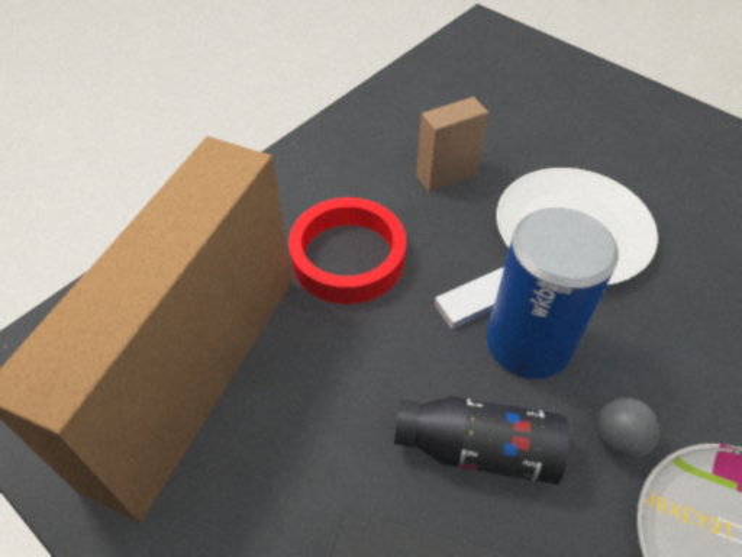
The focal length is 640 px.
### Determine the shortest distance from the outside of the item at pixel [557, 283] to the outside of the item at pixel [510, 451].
1.4 inches

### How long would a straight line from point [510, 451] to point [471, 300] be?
5.5 inches

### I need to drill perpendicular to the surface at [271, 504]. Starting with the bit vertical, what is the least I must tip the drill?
0°

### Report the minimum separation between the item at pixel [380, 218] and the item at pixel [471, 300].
1.5 inches

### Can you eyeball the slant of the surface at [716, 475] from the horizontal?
0°

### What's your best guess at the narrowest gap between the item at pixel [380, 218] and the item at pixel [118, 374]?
0.2 inches

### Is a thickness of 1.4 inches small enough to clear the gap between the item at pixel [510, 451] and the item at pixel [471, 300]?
yes

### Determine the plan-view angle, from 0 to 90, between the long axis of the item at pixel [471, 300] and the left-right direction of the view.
28°

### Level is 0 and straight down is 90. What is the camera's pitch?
53°

